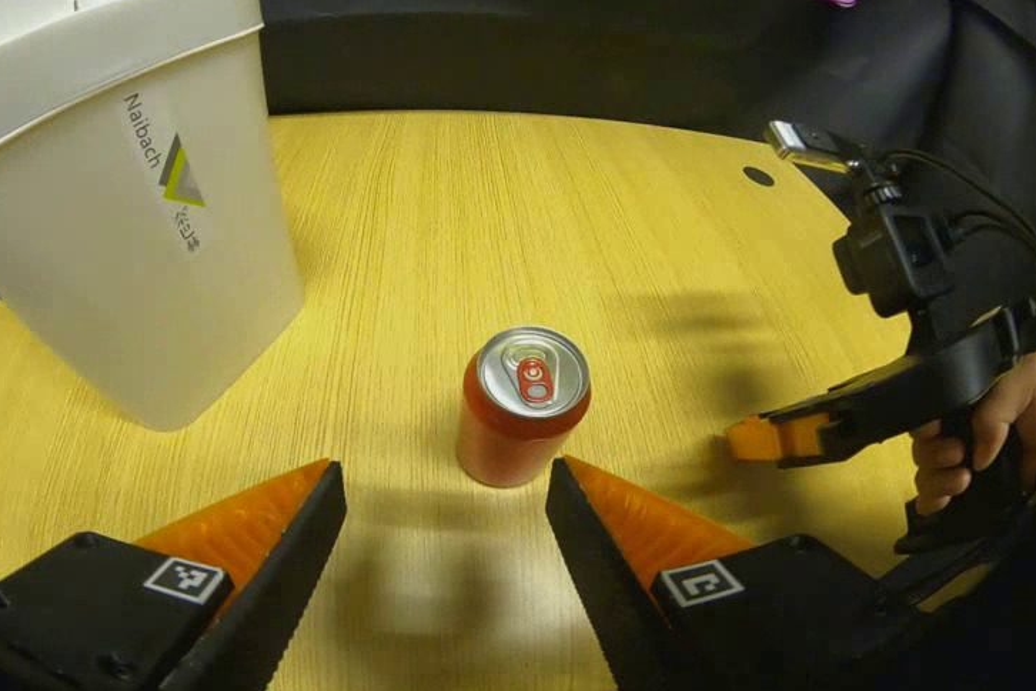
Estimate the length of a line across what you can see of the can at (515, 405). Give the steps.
Physical size ≈ 5.3 cm
Edges: (463, 400), (583, 413)
Size in pixels = √((583 - 463)² + (413 - 400)²) = 121 px
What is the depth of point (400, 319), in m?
0.348
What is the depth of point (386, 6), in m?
0.441
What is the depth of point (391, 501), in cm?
24.5
